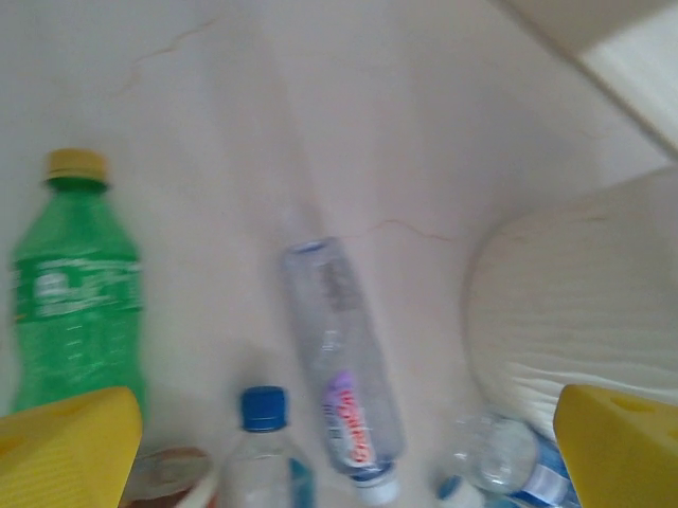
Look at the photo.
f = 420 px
After rotating the image 180 degrees, does the green bottle at (76, 258) appear to the left of the blue cap at (262, 402)?
A: yes
B: no
B
Gust hitting the green bottle at (76, 258) on its centre-facing side: would it move right or left in the photo?
A: left
B: right
A
If the wrist rolled 180 degrees so the camera is upside down, would the blue cap at (262, 402) show up to the right or left of the yellow cap at (76, 163)?
A: right
B: left
B
